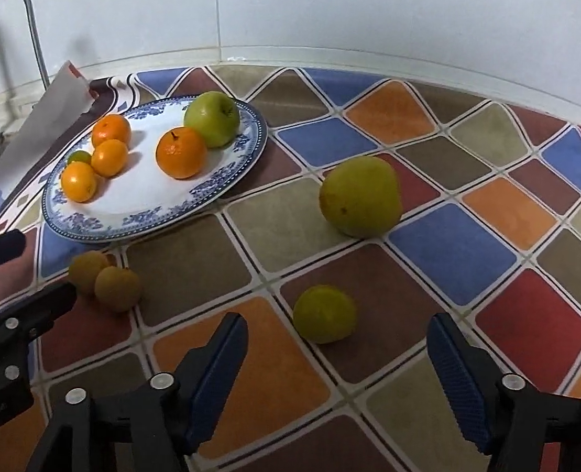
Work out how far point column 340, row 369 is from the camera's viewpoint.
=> about 14.3 centimetres
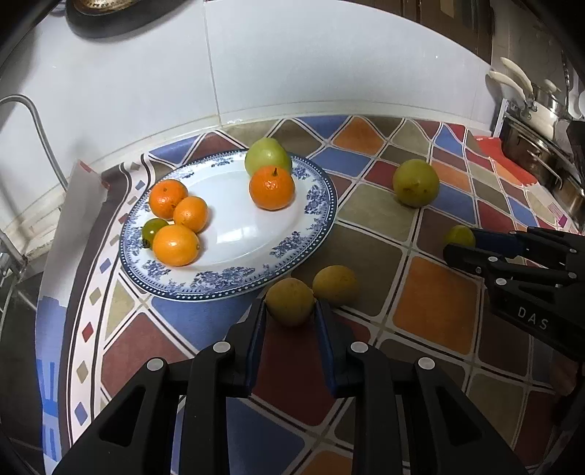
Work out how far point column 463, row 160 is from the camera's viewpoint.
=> about 30.0 centimetres
